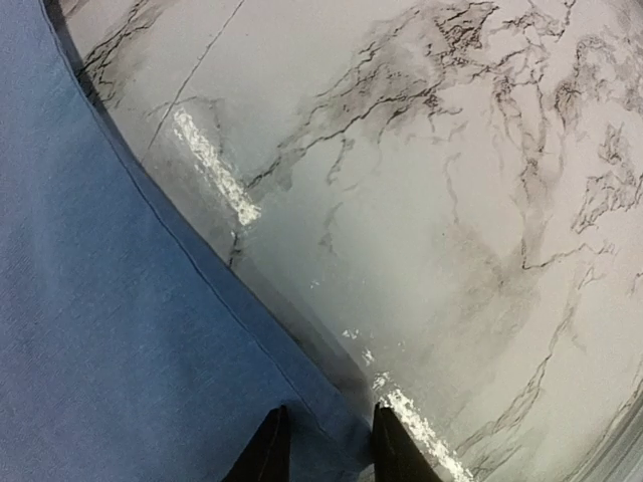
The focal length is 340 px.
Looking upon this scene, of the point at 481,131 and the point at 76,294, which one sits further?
the point at 481,131

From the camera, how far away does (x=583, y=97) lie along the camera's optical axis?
0.114 m

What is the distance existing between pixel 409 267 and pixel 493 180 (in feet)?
0.144

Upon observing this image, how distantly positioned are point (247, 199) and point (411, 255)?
0.169 feet

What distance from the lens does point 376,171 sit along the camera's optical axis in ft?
0.328

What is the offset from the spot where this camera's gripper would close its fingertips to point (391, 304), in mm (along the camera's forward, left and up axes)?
(8, -18, 36)

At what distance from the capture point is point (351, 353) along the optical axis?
0.099 metres

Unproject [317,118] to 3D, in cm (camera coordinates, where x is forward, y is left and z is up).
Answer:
(9.7, 0.3, 3.9)

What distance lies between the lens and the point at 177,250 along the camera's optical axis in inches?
3.33

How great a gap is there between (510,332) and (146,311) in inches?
4.68

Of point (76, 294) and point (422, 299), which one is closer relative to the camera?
point (76, 294)

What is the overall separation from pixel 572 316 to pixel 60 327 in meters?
0.182

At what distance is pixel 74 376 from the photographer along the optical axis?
77 mm

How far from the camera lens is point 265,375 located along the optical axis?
0.087m

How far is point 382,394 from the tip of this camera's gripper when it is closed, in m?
0.019

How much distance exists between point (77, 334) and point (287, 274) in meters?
0.066

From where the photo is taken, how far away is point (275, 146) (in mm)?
96

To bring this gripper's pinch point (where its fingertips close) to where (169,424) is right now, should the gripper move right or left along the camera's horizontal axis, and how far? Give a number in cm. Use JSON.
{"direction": "left", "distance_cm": 4.8}

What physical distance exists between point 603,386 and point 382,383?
120mm

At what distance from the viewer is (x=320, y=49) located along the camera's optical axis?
3.83 inches

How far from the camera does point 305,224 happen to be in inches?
3.81

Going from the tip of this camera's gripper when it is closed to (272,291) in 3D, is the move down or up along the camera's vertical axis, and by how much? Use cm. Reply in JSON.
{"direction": "up", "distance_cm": 4.1}

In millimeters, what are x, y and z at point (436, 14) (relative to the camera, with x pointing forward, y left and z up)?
(103, -41, 89)

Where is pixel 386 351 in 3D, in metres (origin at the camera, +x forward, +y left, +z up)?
(0.100, -0.018, -0.032)

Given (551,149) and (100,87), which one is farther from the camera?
(551,149)
